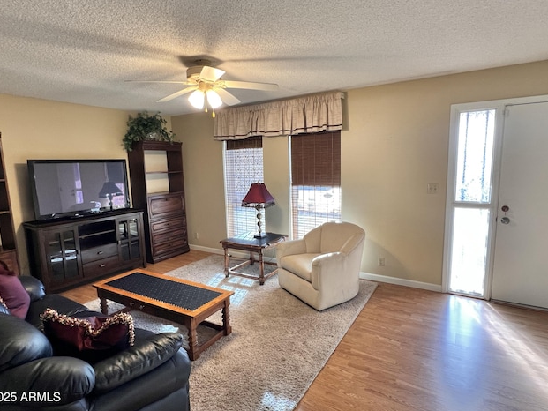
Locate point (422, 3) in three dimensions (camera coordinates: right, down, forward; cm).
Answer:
(87, -118, 176)

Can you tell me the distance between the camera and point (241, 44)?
7.47 ft

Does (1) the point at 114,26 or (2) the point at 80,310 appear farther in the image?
(2) the point at 80,310

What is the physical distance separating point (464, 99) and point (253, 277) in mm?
3181

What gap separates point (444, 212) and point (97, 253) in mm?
4357

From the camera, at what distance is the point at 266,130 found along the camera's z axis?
433 centimetres

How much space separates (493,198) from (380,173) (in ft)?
3.84

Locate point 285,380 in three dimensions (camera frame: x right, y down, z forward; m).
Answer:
(0.08, 1.23, 2.12)

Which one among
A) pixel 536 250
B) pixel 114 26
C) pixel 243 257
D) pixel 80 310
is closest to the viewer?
pixel 114 26

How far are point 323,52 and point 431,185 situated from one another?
1.98 m

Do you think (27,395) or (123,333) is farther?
(123,333)

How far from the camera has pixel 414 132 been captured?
11.3 ft

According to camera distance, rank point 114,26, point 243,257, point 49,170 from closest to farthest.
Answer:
point 114,26
point 49,170
point 243,257

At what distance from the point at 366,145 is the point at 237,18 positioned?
236cm

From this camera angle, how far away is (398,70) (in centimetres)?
305

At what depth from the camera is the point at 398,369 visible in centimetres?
222

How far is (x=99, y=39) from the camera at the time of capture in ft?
6.98

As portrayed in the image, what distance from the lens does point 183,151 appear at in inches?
209

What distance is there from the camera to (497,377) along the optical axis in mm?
2115

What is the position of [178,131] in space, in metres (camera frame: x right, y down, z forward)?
(-1.69, -1.31, 5.32)

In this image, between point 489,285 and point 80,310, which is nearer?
point 80,310

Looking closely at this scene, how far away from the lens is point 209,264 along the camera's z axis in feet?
15.3

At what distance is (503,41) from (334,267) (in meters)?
2.36
